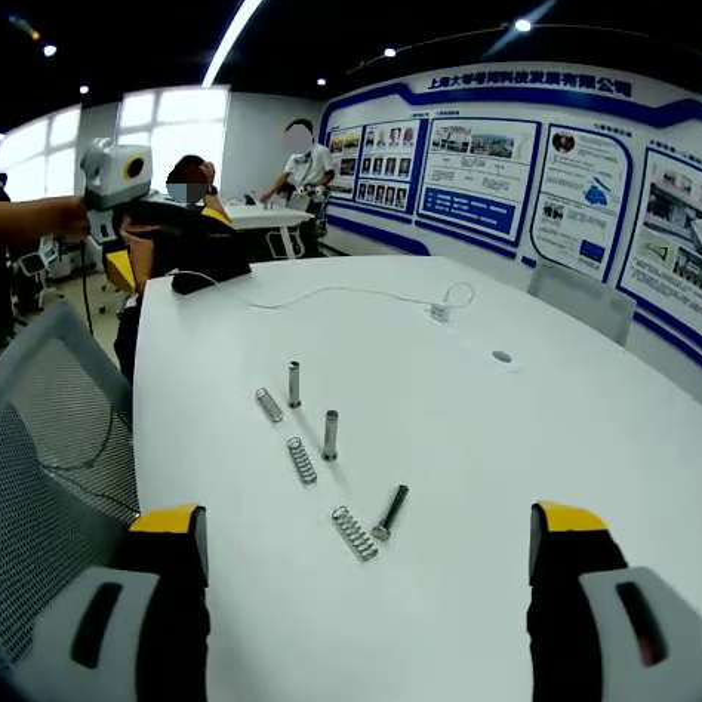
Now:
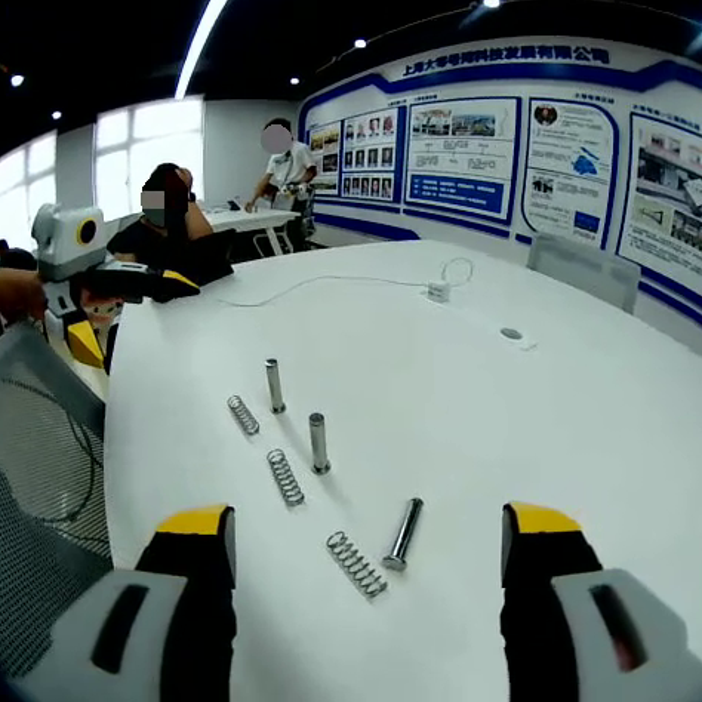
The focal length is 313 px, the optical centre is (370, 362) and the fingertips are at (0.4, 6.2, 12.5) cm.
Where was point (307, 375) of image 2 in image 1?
[320, 377]
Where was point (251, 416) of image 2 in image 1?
[277, 407]
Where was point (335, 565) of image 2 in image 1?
[337, 533]
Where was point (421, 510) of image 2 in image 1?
[406, 494]
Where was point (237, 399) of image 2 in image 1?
[264, 391]
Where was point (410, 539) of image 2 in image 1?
[396, 516]
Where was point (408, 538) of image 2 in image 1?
[393, 515]
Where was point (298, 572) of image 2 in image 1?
[307, 537]
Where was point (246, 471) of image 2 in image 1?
[268, 454]
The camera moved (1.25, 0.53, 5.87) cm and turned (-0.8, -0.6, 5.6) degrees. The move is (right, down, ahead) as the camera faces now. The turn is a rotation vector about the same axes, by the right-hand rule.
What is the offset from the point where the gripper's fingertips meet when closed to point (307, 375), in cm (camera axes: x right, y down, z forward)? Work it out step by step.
Same point in image 1: (320, 377)
Lens distortion: small
Corrected for the turn = (320, 377) rotated by (0.8, 0.6, -5.6) degrees = (325, 377)
Disparity in x = 325 - 307 = 18 px
Pixels from centre = 325 - 370 = -45 px
Depth = (focal length * move right - pixels from centre * move ahead) / disparity = (313 * 1.25 - (-45) * 5.87) / 18 = (391.25 - (-264.15)) / 18 = 655.4 / 18 = 36.4 cm
Right of the camera = (x - centre x) * depth / focal length = (307 - 370) * 36.4 / 313 = -7.3 cm
Down from the camera = (y - centre y) * depth / focal length = (375 - 362) * 36.4 / 313 = 1.5 cm
Offset = (right, down, depth) - fingertips = (-7.3, 1.5, 36.4) - (0.4, 6.2, 12.5) = (-7.7, -4.7, 23.9) cm
Between the fingers? no
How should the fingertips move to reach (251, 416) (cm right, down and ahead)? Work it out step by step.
Same point in image 1: (277, 407)
Lens distortion: too large to triangulate
Estimated depth ~ 28.8 cm
Right of the camera ~ -11.7 cm
Down from the camera ~ 5.4 cm
Offset = (right, down, depth) - fingertips = (-11.7, 5.4, 28.8) - (0.4, 6.2, 12.5) = (-12.1, -0.8, 16.3) cm
Between the fingers? no
